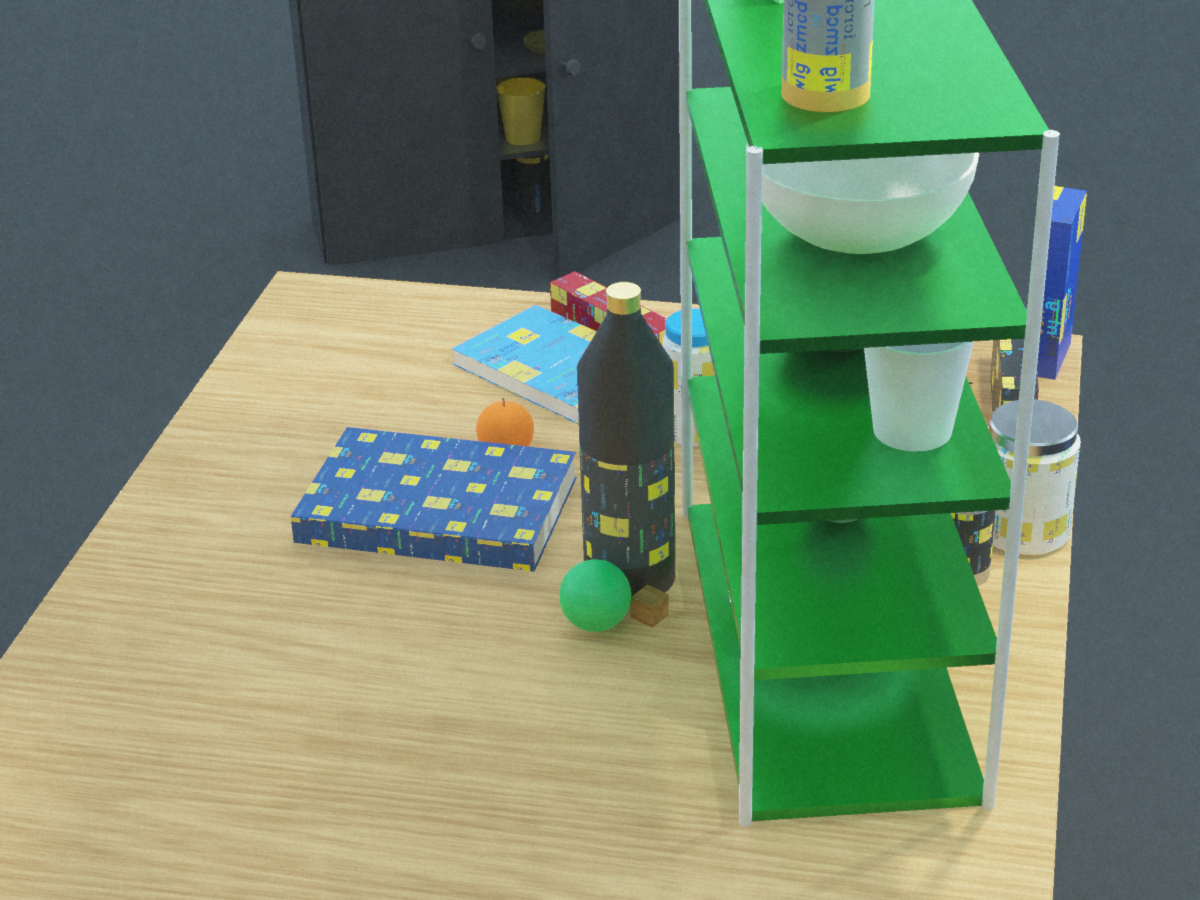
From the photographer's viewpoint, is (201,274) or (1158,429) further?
(201,274)

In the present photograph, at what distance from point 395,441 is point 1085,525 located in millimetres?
1369

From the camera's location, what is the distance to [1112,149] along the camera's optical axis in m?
4.33

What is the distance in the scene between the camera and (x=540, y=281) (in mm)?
3926

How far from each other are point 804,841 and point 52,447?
204.3cm

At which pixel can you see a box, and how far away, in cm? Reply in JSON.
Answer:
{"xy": [1060, 279], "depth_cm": 230.6}

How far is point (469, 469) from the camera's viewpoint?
219.1cm

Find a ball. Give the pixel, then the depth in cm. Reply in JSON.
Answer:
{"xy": [595, 595], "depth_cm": 196.9}

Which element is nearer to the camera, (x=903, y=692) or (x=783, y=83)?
(x=783, y=83)

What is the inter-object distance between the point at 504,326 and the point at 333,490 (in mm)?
381

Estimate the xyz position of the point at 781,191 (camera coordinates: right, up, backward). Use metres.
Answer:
(0.134, 0.191, -1.601)

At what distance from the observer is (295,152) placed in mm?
4423

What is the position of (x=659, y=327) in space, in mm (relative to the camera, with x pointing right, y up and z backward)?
(66, 136, -2406)

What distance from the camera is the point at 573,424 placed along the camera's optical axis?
7.609 feet

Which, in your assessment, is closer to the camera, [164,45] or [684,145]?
[684,145]

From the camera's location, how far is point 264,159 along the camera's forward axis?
4.40m

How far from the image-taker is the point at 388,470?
86.36 inches

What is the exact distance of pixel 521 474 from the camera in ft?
7.16

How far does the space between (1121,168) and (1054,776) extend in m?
2.65
